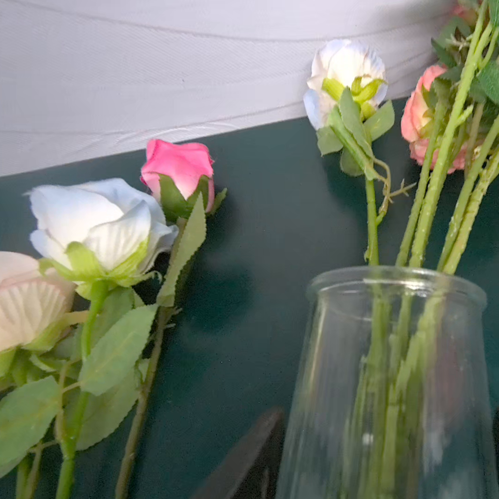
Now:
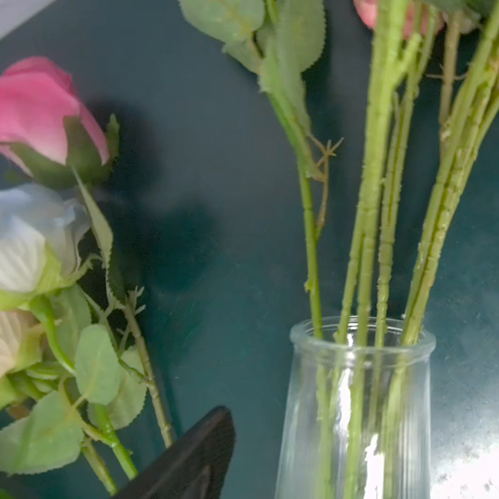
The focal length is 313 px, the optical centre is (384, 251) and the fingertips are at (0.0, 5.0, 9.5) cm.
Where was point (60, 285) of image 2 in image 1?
[125, 279]
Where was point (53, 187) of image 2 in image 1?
[166, 215]
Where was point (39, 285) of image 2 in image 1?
[117, 267]
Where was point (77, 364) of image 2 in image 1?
[95, 350]
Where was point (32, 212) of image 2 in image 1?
[154, 214]
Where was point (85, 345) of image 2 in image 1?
[117, 329]
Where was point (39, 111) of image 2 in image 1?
[188, 168]
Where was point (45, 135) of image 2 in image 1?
[185, 180]
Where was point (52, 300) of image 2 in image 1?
[105, 296]
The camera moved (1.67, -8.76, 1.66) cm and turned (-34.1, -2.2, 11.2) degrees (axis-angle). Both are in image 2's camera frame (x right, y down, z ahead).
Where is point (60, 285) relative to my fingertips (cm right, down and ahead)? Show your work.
In image 1: (125, 279)
Lens distortion: small
Without the rotation = (125, 279) rotated by (34.1, 2.2, -11.2) degrees = (117, 138)
Parallax in y = 138 - 285 = -147 px
Pixels from centre = 138 - 251 = -113 px
Depth = (focal length * move down - pixels from centre * move ahead) / parallax = (313 * (-8.76) - (-113) * 1.66) / (-147) = (-2741.88 - (-187.58)) / (-147) = -2554.3 / (-147) = 17.4 cm
Right of the camera = (x - centre x) * depth / focal length = (60 - 384) * 17.4 / 313 = -18.0 cm
Down from the camera = (y - centre y) * depth / focal length = (285 - 251) * 17.4 / 313 = 1.9 cm
Offset = (right, down, depth) - fingertips = (-18.0, 1.9, 17.4) - (0.0, 5.0, 9.5) = (-18.0, -3.1, 7.9) cm
Between the fingers? no
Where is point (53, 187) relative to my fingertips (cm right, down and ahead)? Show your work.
In image 1: (166, 215)
Lens distortion: small
Without the rotation = (166, 215) rotated by (34.1, 2.2, -11.2) degrees = (110, 49)
Parallax in y = 49 - 187 = -138 px
Pixels from centre = 49 - 251 = -202 px
Depth = (focal length * move down - pixels from centre * move ahead) / parallax = (313 * (-8.76) - (-202) * 1.66) / (-138) = (-2741.88 - (-335.32)) / (-138) = -2406.56 / (-138) = 17.4 cm
Right of the camera ~ -18.5 cm
Down from the camera ~ -3.3 cm
Offset = (right, down, depth) - fingertips = (-18.5, -3.3, 17.4) - (0.0, 5.0, 9.5) = (-18.5, -8.3, 7.9) cm
Between the fingers? no
